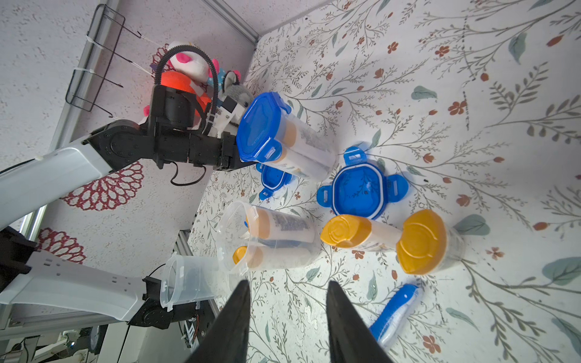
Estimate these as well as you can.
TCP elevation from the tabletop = 0.198 m
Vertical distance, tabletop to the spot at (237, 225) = 0.121 m
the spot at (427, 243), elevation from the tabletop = 0.119 m
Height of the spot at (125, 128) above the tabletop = 0.263 m
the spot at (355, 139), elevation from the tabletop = 0.000 m
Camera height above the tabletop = 0.274 m
